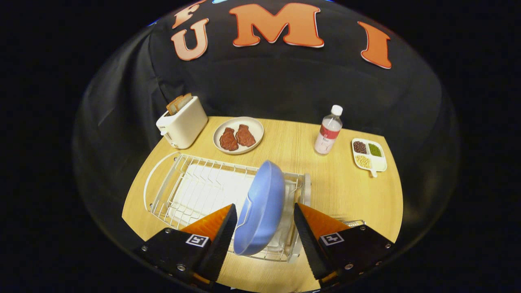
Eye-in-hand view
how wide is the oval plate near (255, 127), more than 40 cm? no
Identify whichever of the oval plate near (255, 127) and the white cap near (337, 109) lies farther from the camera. oval plate
